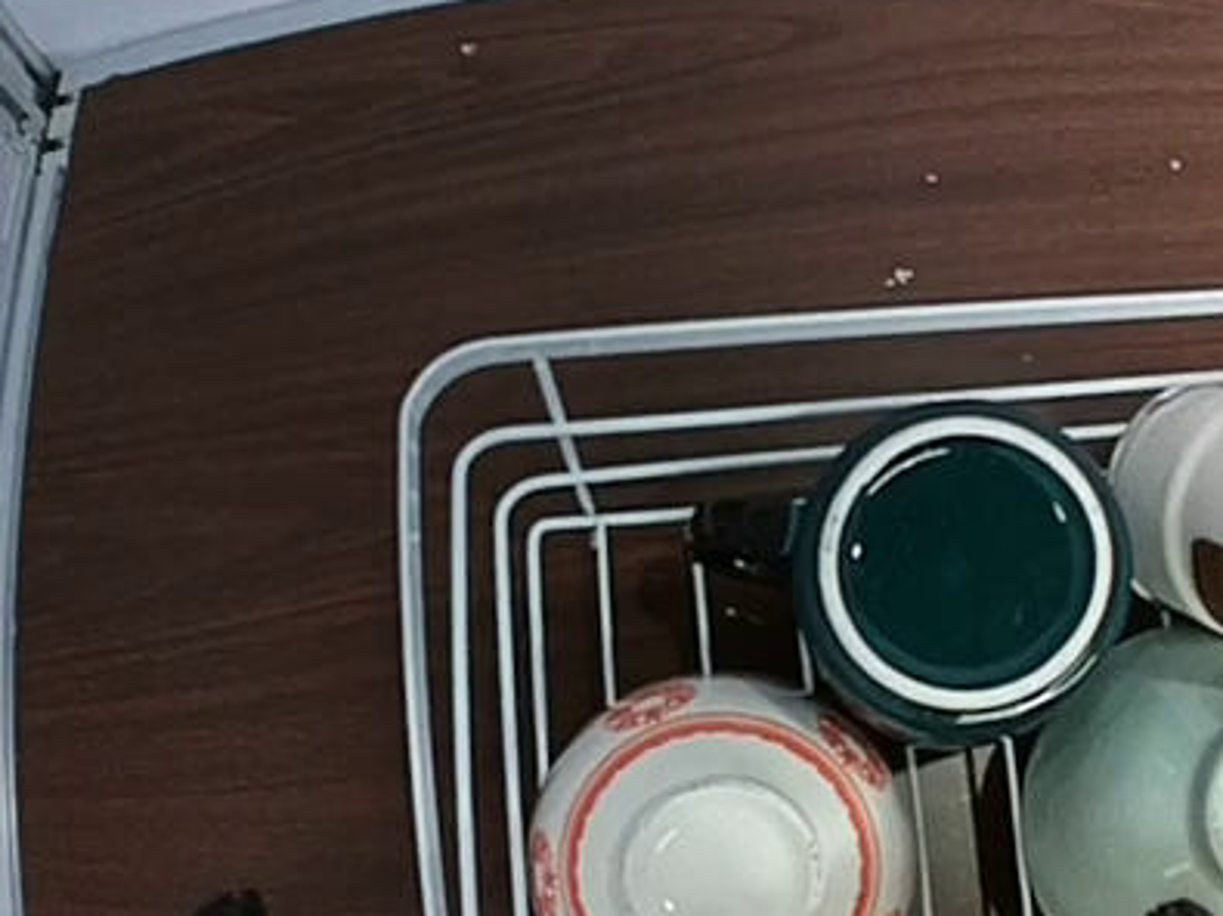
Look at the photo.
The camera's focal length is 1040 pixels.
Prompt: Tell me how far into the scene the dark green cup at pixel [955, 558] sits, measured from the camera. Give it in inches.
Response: I'd say 9.3 in.

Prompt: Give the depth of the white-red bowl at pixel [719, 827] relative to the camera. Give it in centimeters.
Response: It's about 23.6 cm away.

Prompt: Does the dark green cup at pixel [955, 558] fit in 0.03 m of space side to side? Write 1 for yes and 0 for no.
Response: 0

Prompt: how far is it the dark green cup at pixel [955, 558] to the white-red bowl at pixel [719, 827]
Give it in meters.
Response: roughly 0.085 m

